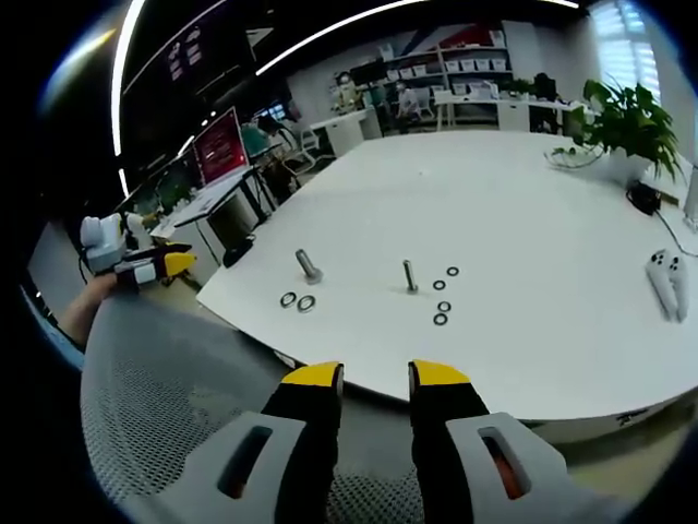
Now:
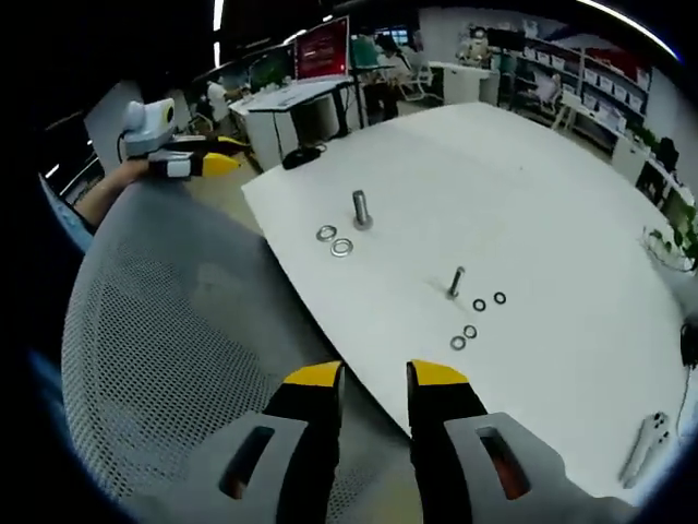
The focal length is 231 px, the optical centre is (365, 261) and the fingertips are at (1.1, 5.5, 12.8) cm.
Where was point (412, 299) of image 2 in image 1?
[383, 309]
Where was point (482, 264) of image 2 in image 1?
[425, 256]
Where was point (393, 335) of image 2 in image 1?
[383, 344]
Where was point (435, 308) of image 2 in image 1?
[405, 305]
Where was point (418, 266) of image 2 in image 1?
[374, 285]
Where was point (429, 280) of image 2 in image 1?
[389, 288]
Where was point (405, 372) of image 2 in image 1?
[407, 371]
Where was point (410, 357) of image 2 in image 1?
[410, 357]
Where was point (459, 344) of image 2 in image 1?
[441, 319]
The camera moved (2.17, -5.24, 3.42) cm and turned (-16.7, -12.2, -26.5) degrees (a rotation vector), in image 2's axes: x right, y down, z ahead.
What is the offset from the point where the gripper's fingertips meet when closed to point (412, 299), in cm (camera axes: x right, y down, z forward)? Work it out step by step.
Same point in image 1: (383, 309)
Lens distortion: small
With the camera's turn undone = (383, 309) rotated by (16.7, 12.2, 26.5) degrees = (423, 258)
Shift in y = 258 - 299 = -41 px
Pixels from centre = 258 - 261 = -3 px
Depth = (focal length * move down - pixels from centre * move ahead) / shift = (231 * (-5.24) - (-3) * 3.42) / (-41) = (-1210.44 - (-10.26)) / (-41) = -1200.18 / (-41) = 29.3 cm
Right of the camera: about 6.2 cm
Down from the camera: about 4.9 cm
From the fingertips = (right, down, depth) - fingertips = (6.2, 4.9, 29.3) - (1.1, 5.5, 12.8) = (5.1, -0.6, 16.5) cm
Between the fingers? no
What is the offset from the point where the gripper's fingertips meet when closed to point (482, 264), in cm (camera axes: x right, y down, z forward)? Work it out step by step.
Same point in image 1: (425, 256)
Lens distortion: small
With the camera's turn undone = (425, 256) rotated by (16.7, 12.2, 26.5) degrees = (495, 229)
Shift in y = 229 - 264 = -35 px
Pixels from centre = 229 - 261 = -32 px
Depth = (focal length * move down - pixels from centre * move ahead) / shift = (231 * (-5.24) - (-32) * 3.42) / (-35) = (-1210.44 - (-109.44)) / (-35) = -1101 / (-35) = 31.5 cm
Right of the camera: about 17.6 cm
Down from the camera: about 0.5 cm
From the fingertips = (right, down, depth) - fingertips = (17.6, 0.5, 31.5) - (1.1, 5.5, 12.8) = (16.5, -5.0, 18.7) cm
Between the fingers? no
